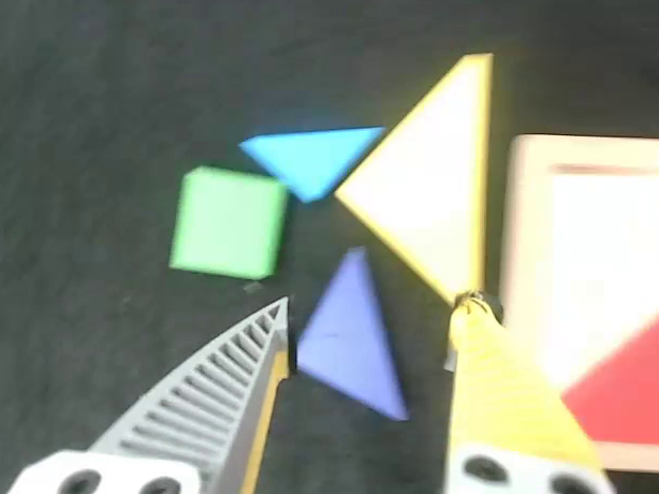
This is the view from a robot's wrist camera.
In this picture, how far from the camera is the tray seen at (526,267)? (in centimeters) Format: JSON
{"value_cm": 18}
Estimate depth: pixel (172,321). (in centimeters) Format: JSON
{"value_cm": 18}
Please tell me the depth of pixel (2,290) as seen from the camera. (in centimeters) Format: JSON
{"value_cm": 19}
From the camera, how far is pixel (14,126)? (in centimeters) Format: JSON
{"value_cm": 18}
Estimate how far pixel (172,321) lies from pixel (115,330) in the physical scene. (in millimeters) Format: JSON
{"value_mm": 22}
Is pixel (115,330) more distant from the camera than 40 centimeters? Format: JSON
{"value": false}
